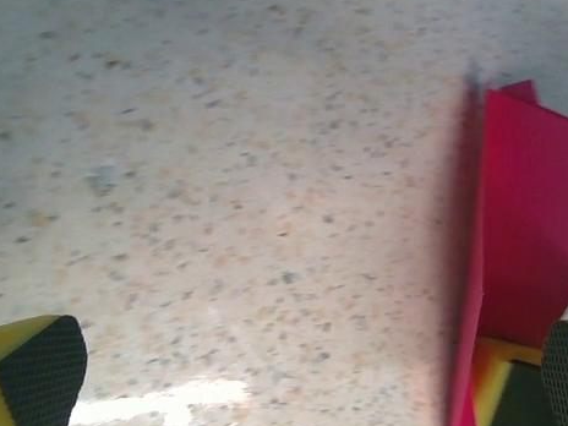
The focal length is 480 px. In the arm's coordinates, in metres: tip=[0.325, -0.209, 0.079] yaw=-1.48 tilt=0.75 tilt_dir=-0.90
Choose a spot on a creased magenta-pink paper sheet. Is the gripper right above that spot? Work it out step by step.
Creased magenta-pink paper sheet: pixel (560, 185)
Going straight down, the gripper lands at: (179, 262)
Error right in the picture ≈ 0.161 m
Error up in the picture ≈ 0.016 m
Picture right, in the arm's axes = (cos(yaw), sin(yaw)) = (cos(-1.48), sin(-1.48)) = (0.091, -0.996)
Picture up, in the arm's axes = (-sin(yaw), cos(yaw)) = (0.996, 0.091)
Move = error right * picture right + error up * picture up = 0.161 * (0.091, -0.996) + 0.016 * (0.996, 0.091) = (0.031, -0.159) m
Target = tip + move = (0.325, -0.209) + (0.031, -0.159) = (0.356, -0.368) m
Distance to move = sqrt(0.031^2 + (-0.159)^2) = 0.162 m
Lined up (within 0.02 m)? 0.162 >= 0.02, so no
